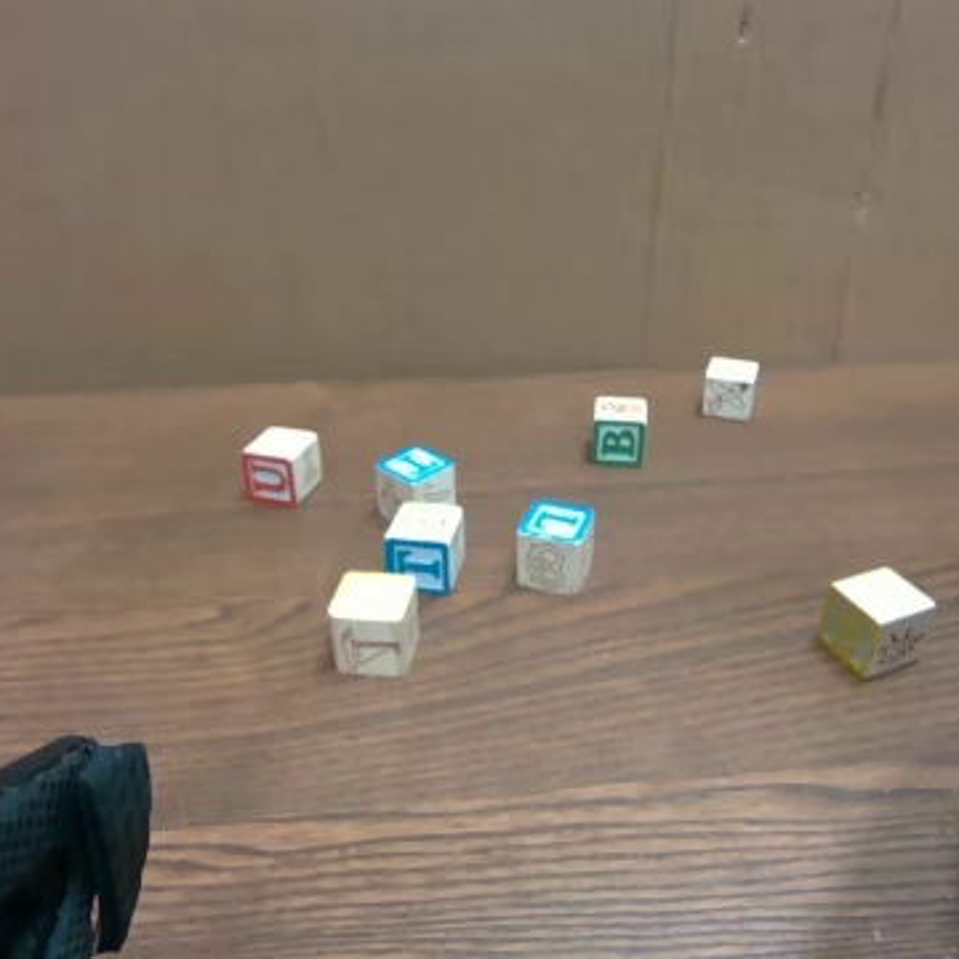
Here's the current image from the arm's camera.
Tell me the width of the whitish printed cube at column 877, row 616 in the real world.
4.2 centimeters
Depth estimate for the whitish printed cube at column 877, row 616, please.
34.1 centimeters
